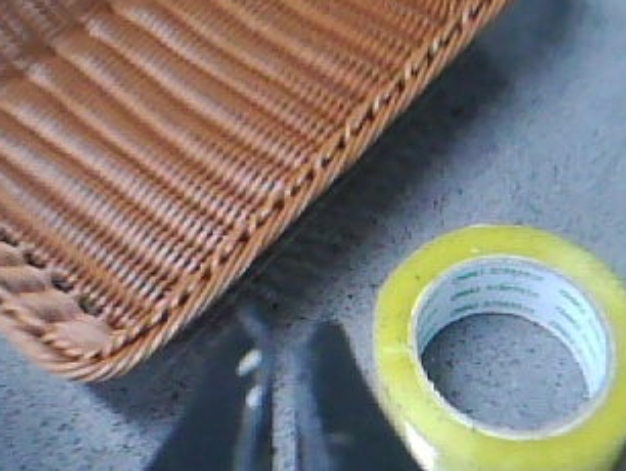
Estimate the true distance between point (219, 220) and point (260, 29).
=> Roughly 0.131 m.
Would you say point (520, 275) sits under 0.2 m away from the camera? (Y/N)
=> N.
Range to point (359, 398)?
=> Roughly 0.095 m.
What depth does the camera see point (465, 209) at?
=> Roughly 0.510 m.
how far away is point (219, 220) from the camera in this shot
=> Roughly 0.501 m.
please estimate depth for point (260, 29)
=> Roughly 0.568 m.
